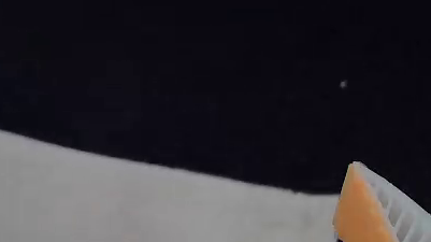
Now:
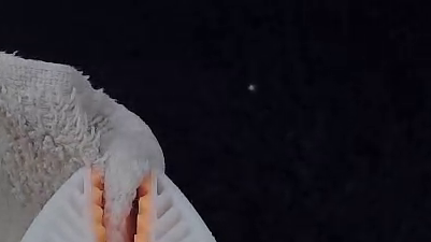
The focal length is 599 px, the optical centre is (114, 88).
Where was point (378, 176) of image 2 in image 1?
out of view
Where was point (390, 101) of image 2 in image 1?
out of view
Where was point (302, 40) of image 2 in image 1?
[382, 37]
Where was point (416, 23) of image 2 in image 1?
out of view
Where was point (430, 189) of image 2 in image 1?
out of view
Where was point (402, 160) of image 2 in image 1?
out of view
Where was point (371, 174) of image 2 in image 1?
out of view
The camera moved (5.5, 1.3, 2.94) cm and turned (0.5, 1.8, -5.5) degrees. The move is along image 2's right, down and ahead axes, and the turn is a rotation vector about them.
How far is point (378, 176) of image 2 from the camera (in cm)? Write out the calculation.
Same point in image 1: out of view, so can't triangulate
Depth by eye ≈ 25.7 cm
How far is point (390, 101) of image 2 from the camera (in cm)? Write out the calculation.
Same point in image 1: out of view, so can't triangulate
Depth by eye ≈ 27.5 cm
